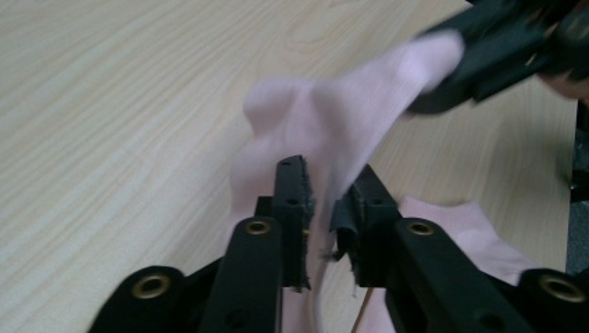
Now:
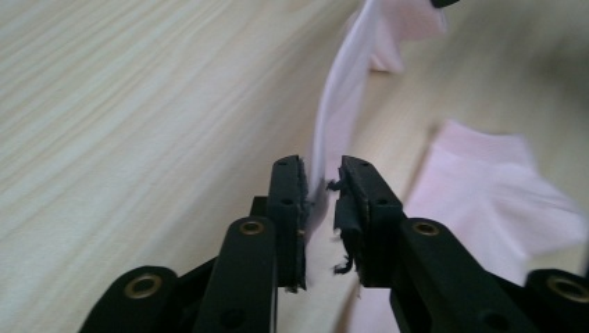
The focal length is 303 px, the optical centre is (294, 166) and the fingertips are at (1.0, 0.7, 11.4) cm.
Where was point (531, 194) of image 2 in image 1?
[495, 260]
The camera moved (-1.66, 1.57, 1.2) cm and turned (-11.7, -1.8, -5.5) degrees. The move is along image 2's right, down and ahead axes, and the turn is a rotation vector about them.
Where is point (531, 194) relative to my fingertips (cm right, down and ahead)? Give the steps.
In image 1: (495, 260)
Lens distortion: small
Corrected for the turn = (495, 260) rotated by (11.7, 1.8, 5.5) degrees = (492, 215)
Disparity in x = 492 - 531 = -39 px
Pixels from centre = 492 - 294 = 198 px
Depth = (focal length * move right - pixels from centre * move ahead) / disparity = (303 * (-1.66) - 198 * 1.2) / (-39) = (-502.98 - 237.6) / (-39) = -740.58 / (-39) = 19.0 cm
Right of the camera = (x - centre x) * depth / focal length = (531 - 294) * 19.0 / 303 = 14.9 cm
Down from the camera = (y - centre y) * depth / focal length = (194 - 166) * 19.0 / 303 = 1.8 cm
Offset = (right, down, depth) - fingertips = (14.9, 1.8, 19.0) - (1.0, 0.7, 11.4) = (13.9, 1.1, 7.6) cm
Would the fingertips close on that exact spot? no
